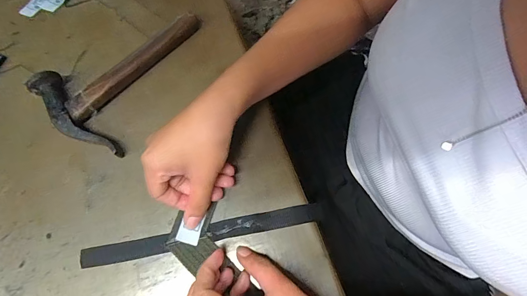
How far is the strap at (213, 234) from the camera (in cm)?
28.7
